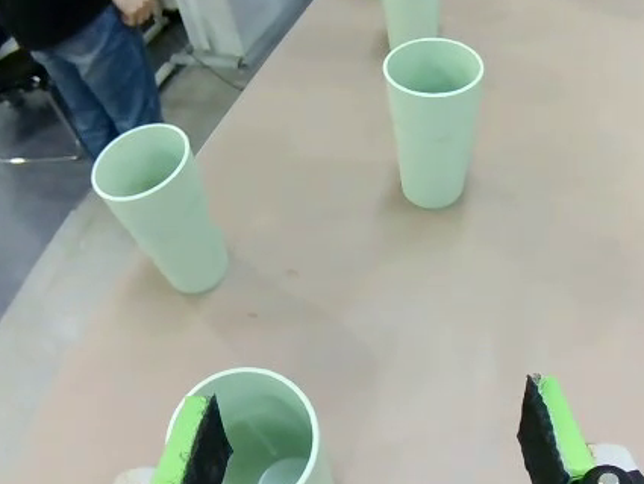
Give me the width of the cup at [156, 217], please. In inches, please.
About 2.9 inches across.

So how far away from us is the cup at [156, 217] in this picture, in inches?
17.2 inches, roughly.

